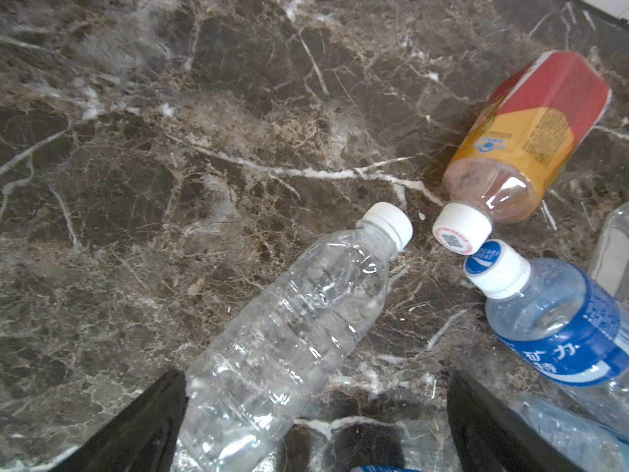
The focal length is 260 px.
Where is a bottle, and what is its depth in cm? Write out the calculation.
Location: (258, 374)
Opposite edges: (252, 300), (336, 368)
Apparent size = sqrt((336 - 252)^2 + (368 - 300)^2) = 108 px
Actual size ≈ 5.5 cm
Distance = focal length * actual size / apparent size = 260 * 5.5 / 108 = 13.2 cm
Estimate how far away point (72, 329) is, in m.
0.153
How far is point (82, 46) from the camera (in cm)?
16.4
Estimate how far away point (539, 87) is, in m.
0.163
